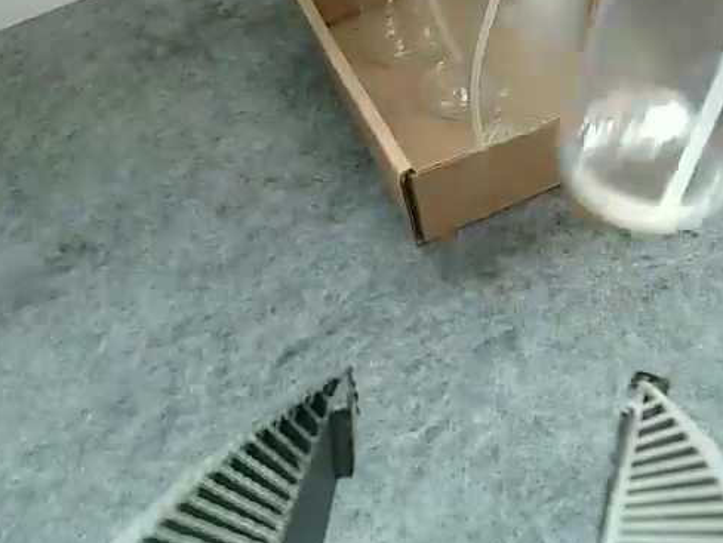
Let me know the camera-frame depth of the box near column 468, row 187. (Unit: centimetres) 24.0cm
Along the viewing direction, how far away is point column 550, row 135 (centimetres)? 23.2cm
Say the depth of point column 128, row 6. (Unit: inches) 15.5in
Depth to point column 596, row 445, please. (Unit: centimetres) 20.5cm
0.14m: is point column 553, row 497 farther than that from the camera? Yes
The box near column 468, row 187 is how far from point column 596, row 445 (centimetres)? 9.7cm
